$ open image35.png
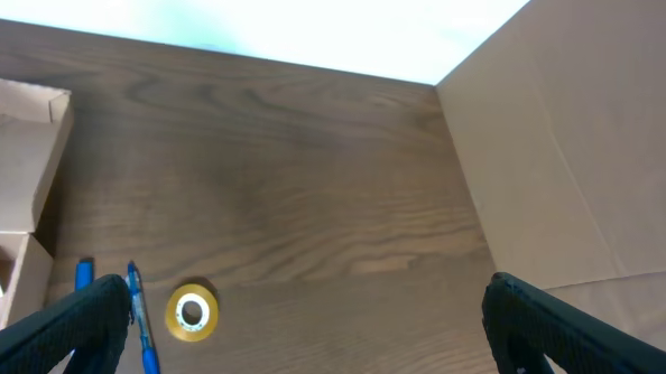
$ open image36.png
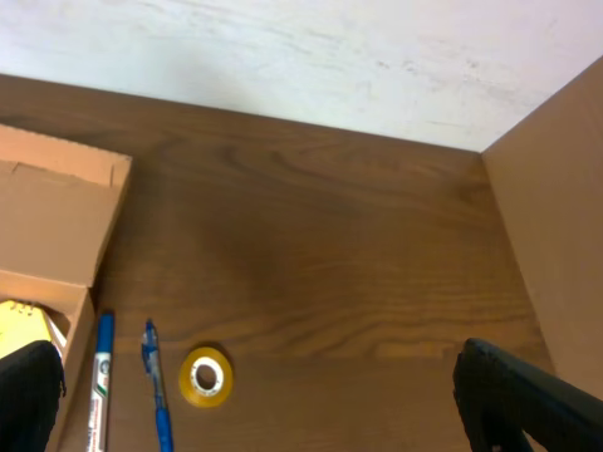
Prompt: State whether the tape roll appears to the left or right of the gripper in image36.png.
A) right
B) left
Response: B

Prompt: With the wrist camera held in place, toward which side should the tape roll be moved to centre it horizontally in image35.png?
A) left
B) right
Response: B

